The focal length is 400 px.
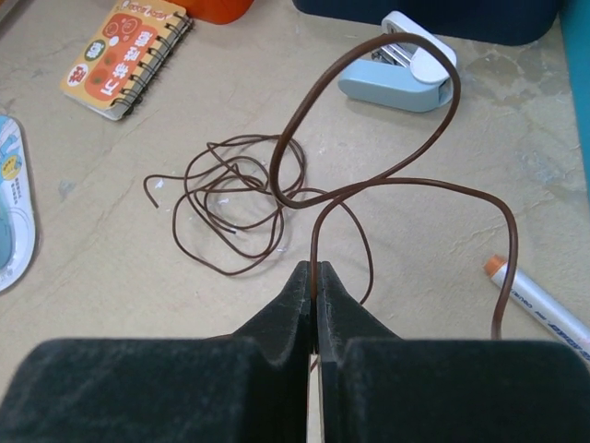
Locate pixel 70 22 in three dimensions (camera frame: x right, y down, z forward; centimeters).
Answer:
(-20.8, -18.5, 38.4)

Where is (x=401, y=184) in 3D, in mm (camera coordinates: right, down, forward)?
(63, -22, 235)

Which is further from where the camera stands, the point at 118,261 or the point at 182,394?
the point at 118,261

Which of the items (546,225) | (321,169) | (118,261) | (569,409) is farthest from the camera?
(118,261)

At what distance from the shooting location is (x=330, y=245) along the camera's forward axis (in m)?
0.237

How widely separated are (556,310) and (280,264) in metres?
0.147

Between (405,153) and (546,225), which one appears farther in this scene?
(405,153)

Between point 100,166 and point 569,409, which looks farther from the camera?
point 100,166

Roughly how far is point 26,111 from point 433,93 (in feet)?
1.124

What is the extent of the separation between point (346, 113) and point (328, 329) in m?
0.204

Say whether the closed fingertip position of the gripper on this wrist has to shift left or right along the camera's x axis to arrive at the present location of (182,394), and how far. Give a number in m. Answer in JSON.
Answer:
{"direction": "left", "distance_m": 0.016}

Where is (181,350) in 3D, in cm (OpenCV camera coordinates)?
(-1.0, 1.1, 3.4)

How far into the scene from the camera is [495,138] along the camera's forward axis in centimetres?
22.6

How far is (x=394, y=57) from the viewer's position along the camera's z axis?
0.242 metres

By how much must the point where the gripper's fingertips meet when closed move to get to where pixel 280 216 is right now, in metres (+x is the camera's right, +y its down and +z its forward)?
(-0.016, -0.021, 0.104)

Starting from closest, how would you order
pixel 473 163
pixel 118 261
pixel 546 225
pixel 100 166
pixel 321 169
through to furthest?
pixel 546 225 < pixel 473 163 < pixel 321 169 < pixel 118 261 < pixel 100 166

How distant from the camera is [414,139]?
0.242m

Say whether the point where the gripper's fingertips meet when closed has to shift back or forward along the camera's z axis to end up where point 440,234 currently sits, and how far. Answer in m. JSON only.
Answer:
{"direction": "forward", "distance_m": 0.070}

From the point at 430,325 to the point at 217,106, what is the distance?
8.26 inches

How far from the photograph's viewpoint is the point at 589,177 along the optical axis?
0.200m

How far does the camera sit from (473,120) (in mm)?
234

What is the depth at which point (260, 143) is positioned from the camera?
27.5 centimetres

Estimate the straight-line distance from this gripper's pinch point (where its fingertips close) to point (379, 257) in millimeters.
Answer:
87

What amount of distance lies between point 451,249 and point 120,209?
0.227 m

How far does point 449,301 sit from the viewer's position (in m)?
0.206

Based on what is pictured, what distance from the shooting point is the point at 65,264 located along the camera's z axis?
29.4cm

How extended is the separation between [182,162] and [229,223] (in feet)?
0.208
